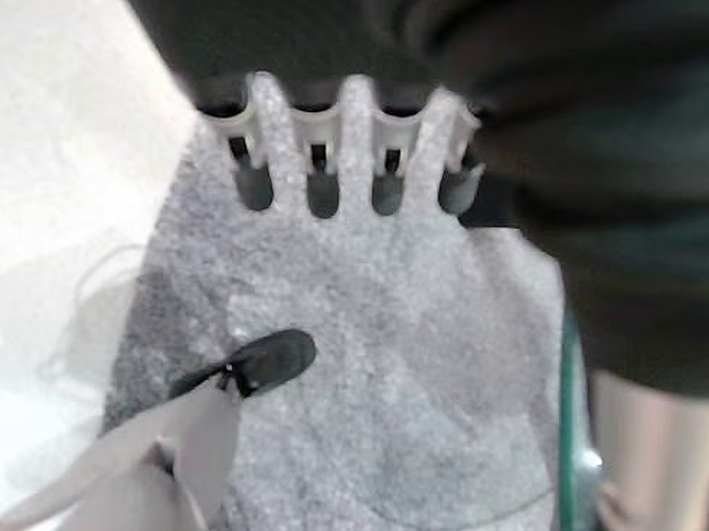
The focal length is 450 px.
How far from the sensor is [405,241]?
2.255ft

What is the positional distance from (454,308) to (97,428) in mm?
527

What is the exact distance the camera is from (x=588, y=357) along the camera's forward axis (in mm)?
97

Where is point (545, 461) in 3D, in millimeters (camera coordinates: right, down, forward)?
(313, 320, 702)

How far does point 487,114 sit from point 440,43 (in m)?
0.012

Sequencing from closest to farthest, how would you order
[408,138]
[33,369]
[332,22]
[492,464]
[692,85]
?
[692,85] < [332,22] < [408,138] < [33,369] < [492,464]

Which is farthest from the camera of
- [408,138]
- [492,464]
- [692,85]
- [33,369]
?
[492,464]

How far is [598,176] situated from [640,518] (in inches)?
4.78

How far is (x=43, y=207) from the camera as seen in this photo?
59.0 cm

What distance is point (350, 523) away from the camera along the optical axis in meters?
0.612

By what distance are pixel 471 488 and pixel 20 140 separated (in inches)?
31.31

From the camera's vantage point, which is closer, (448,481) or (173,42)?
(173,42)

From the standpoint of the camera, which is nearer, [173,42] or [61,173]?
[173,42]

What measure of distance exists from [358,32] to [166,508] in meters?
0.254

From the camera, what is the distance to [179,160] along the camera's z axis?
0.634 m

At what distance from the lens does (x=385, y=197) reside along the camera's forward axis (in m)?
0.164

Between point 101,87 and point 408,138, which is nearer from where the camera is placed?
point 408,138

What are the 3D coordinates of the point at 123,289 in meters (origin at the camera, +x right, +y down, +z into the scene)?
(-0.306, 0.033, 0.595)

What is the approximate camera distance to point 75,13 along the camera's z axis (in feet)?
2.079

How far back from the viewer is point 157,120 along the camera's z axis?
637 mm

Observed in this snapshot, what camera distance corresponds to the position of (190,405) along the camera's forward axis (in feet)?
1.264

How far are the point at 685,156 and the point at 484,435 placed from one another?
28.21 inches

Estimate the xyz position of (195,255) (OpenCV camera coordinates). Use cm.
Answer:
(-21.7, -1.3, 61.9)
